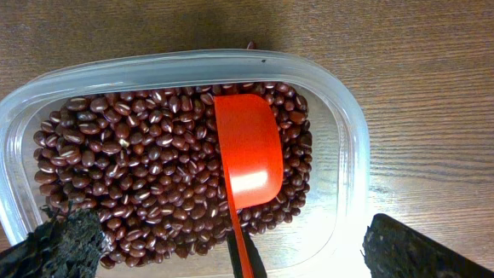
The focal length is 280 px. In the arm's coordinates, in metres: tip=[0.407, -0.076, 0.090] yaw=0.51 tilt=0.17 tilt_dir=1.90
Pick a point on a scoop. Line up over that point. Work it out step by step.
Scoop: pixel (249, 136)
Going straight down, the gripper lands at: (235, 182)
Error right in the picture ≈ 0.006 m
Error up in the picture ≈ 0.019 m
Picture right, in the arm's axes = (cos(yaw), sin(yaw)) = (cos(0.51), sin(0.51)) = (0.873, 0.488)
Picture up, in the arm's axes = (-sin(yaw), cos(yaw)) = (-0.488, 0.873)
Move = error right × picture right + error up × picture up = 0.006 × (0.873, 0.488) + 0.019 × (-0.488, 0.873) = (-0.004, 0.020) m
Target = tip + move = (0.407, -0.076) + (-0.004, 0.020) = (0.403, -0.056) m
Distance to move = √((-0.004)² + 0.020²) = 0.02040 m
Lined up before the move (within 0.02 m)? 0.02040 ≥ 0.02, so no
